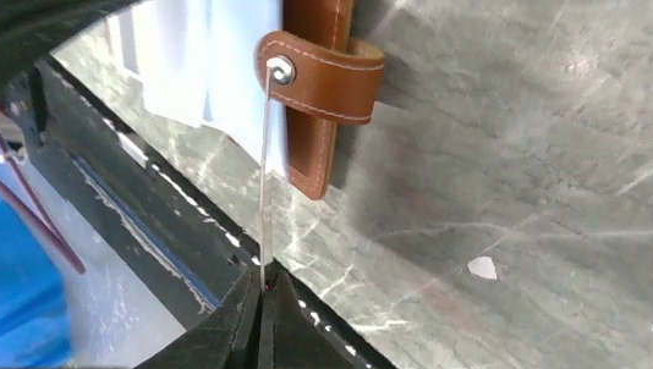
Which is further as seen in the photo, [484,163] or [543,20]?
[484,163]

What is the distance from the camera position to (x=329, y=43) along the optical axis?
6.41 inches

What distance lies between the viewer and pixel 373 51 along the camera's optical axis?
16.2 centimetres

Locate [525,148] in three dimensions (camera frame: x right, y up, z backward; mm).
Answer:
(54, 10, -149)

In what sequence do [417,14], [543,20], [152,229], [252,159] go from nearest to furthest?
[543,20] < [417,14] < [252,159] < [152,229]

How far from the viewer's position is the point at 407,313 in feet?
0.676

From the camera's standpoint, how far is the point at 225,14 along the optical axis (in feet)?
0.619

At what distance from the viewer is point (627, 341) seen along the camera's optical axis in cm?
15.0

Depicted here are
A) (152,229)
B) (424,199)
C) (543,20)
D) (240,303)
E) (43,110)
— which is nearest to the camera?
(240,303)

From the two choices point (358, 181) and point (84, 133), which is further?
point (84, 133)

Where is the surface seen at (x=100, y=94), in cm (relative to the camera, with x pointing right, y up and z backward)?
(-13.8, 5.5, -31.6)

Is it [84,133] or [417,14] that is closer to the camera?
[417,14]

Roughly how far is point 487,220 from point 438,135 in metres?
0.030

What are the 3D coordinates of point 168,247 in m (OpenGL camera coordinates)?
(-0.102, -0.040, -0.332)

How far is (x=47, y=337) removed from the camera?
0.593 m

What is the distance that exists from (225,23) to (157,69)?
57 millimetres

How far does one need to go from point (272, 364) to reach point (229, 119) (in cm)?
14.7

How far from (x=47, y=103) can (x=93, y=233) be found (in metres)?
0.107

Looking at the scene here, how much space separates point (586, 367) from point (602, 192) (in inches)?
2.26

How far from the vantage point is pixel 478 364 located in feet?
0.626

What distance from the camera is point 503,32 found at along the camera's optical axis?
141 mm

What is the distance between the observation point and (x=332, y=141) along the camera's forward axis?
18.3 centimetres

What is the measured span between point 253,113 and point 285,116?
0.023 metres
